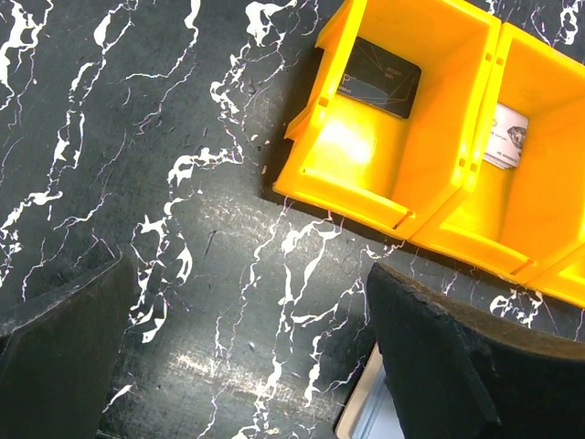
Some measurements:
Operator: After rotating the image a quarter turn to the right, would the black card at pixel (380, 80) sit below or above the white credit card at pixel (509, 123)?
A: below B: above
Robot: B: above
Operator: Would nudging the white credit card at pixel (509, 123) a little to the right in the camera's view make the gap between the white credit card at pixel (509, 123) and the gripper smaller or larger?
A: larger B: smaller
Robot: A: larger
